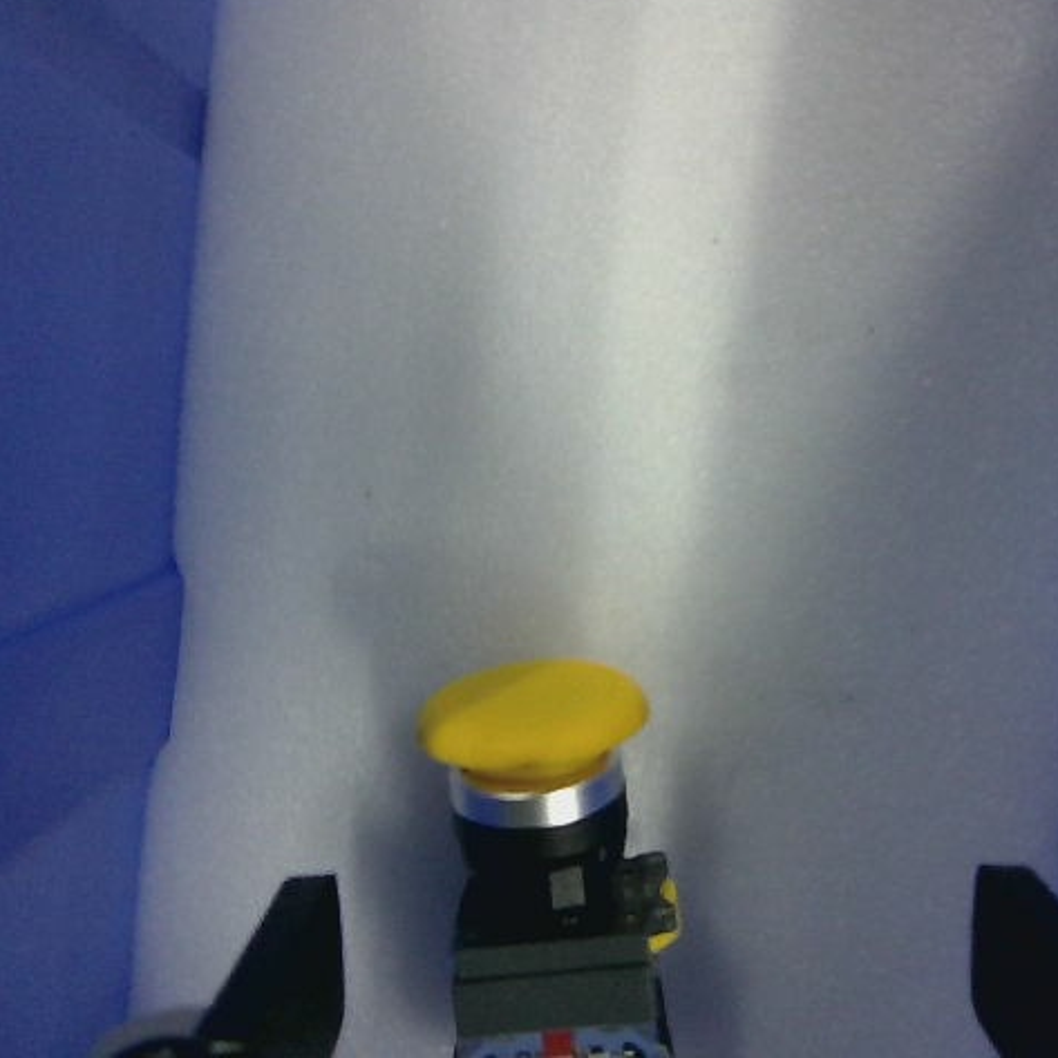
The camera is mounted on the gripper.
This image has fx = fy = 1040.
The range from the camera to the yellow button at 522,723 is seven inches.
